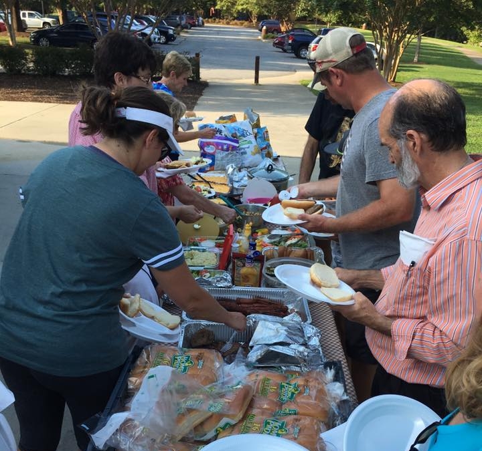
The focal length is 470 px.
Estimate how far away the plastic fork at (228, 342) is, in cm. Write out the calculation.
Edges: (237, 332), (221, 353)
Physical size ≈ 12.4 cm
Apparent size = √((237 - 221)² + (353 - 332)²) = 26 px
Distance = focal length × physical size / apparent size = 470 × 12.4 / 26 = 224.2 cm
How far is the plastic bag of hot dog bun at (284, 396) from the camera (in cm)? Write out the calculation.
Edges: (252, 398), (329, 399)
Physical size ≈ 28.7 cm
Apparent size = √((329 - 252)² + (399 - 398)²) = 77 px
Distance = focal length × physical size / apparent size = 470 × 28.7 / 77 = 175.2 cm
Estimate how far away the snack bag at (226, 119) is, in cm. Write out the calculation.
Edges: (215, 121), (236, 118)
Physical size ≈ 25.2 cm
Apparent size = √((236 - 215)² + (121 - 118)²) = 21 px
Distance = focal length × physical size / apparent size = 470 × 25.2 / 21 = 564.0 cm
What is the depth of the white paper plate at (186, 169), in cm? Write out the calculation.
Edges: (156, 171), (210, 163)
Physical size ≈ 38.5 cm
Apparent size = √((210 - 156)² + (171 - 163)²) = 55 px
Distance = focal length × physical size / apparent size = 470 × 38.5 / 55 = 329.0 cm
